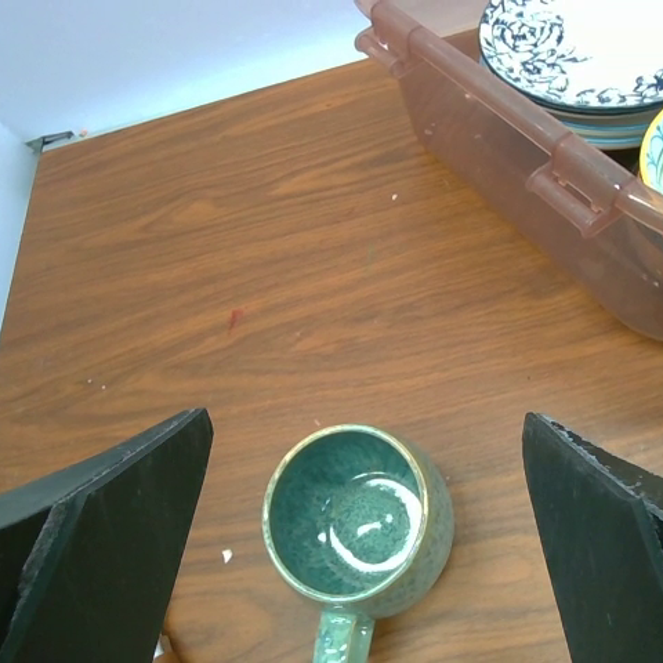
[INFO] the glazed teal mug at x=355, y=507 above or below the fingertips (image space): Below.
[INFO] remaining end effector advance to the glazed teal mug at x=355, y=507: 72 mm.
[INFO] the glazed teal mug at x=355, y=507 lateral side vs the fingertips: Left.
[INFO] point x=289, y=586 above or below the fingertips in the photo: Below.
